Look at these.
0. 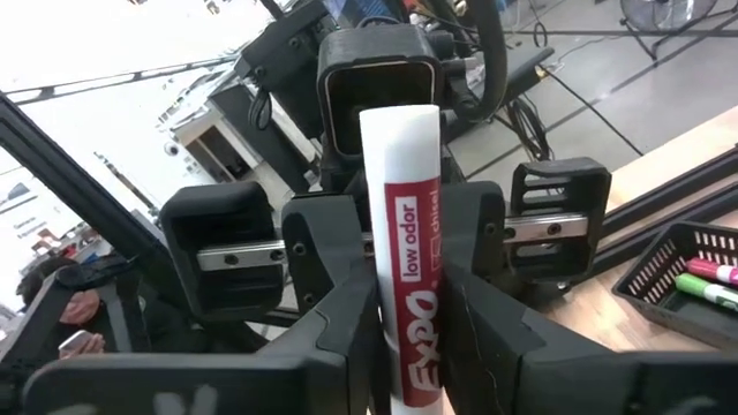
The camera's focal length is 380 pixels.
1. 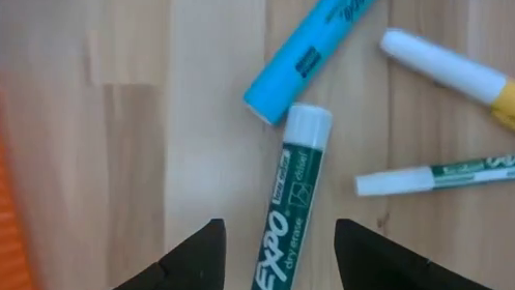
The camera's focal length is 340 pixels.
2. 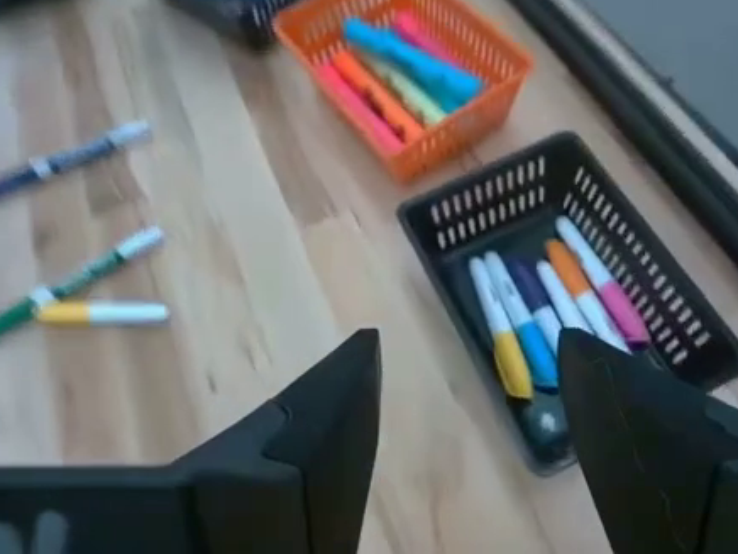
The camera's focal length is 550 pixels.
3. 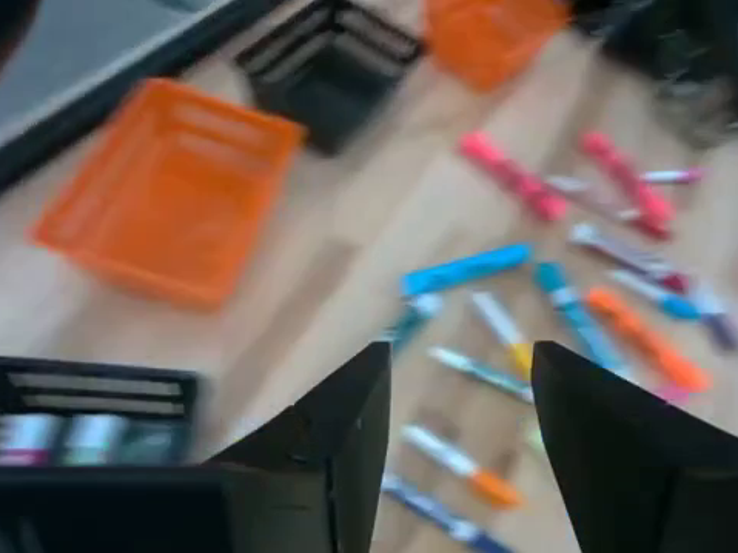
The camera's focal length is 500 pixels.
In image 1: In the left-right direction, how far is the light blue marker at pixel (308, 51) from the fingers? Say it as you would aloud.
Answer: Right: one centimetre.
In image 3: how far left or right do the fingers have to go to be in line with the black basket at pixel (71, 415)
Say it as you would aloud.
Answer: Left: twenty-one centimetres.
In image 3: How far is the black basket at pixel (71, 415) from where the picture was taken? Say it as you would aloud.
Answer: Twenty-eight centimetres.
